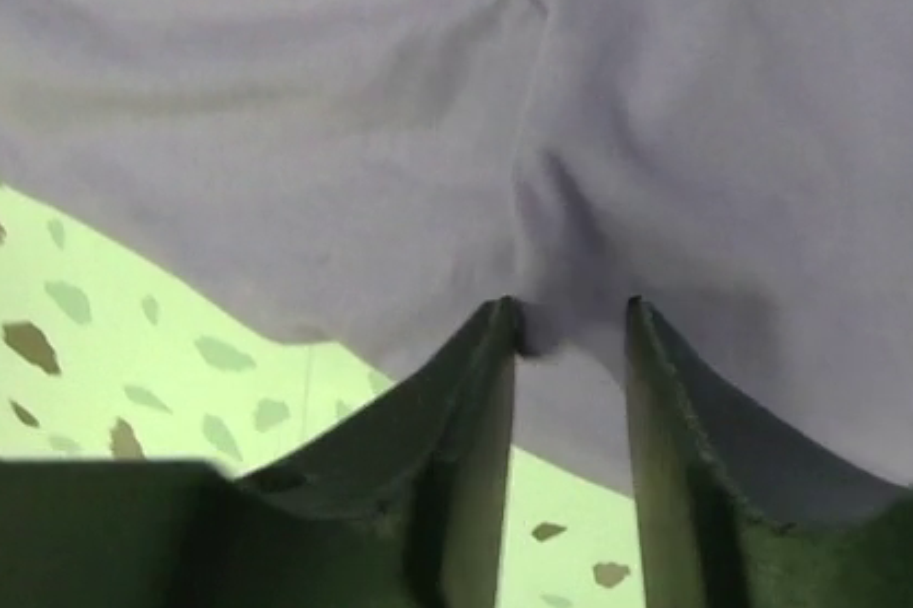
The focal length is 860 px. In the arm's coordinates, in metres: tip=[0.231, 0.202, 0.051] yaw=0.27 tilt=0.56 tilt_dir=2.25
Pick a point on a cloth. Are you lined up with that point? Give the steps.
Cloth: pixel (809, 14)
Going straight down, the gripper lands at: (608, 248)
Error right in the picture ≈ 0.036 m
Error up in the picture ≈ 0.049 m
Picture right, in the arm's axes = (cos(yaw), sin(yaw)) = (cos(0.27), sin(0.27)) = (0.964, 0.267)
Picture up, in the arm's axes = (-sin(yaw), cos(yaw)) = (-0.267, 0.964)
Move = error right × picture right + error up × picture up = 0.036 × (0.964, 0.267) + 0.049 × (-0.267, 0.964) = (0.022, 0.057) m
Target = tip + move = (0.231, 0.202) + (0.022, 0.057) = (0.253, 0.259) m
Distance to move = √(0.022² + 0.057²) = 0.061 m
Lined up (within 0.02 m)? 0.061 ≥ 0.02, so no
